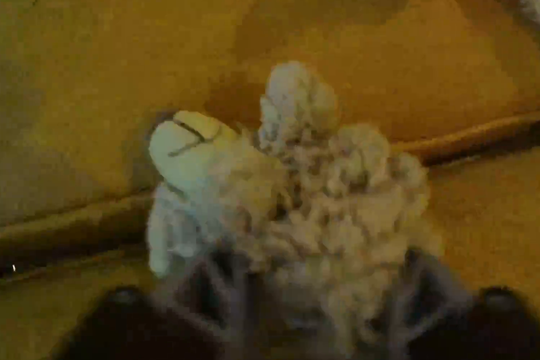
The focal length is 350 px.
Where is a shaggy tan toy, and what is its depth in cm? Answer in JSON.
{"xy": [315, 198], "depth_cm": 9.1}
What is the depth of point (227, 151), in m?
0.098
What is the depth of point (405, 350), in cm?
6.5
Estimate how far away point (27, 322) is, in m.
0.097
